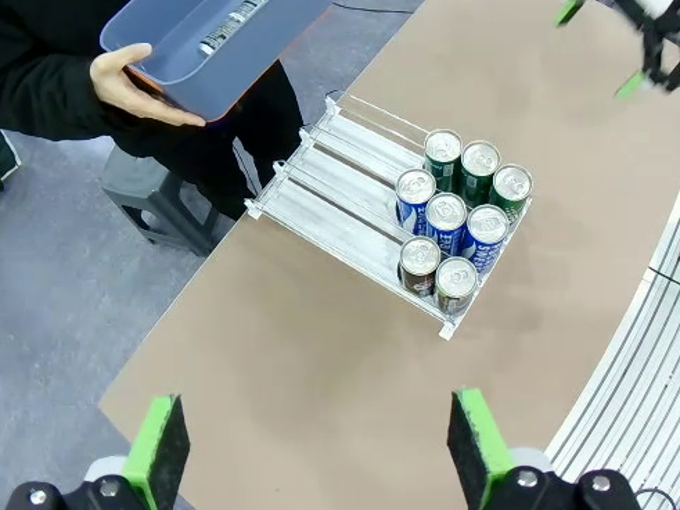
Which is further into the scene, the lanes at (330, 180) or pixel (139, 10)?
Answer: the lanes at (330, 180)
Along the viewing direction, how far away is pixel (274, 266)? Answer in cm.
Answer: 77.6 centimetres
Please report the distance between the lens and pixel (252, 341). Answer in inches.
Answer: 29.3 inches
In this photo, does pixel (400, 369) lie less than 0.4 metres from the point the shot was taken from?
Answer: no
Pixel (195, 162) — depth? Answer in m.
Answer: 1.005 metres
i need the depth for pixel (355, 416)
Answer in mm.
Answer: 686 millimetres
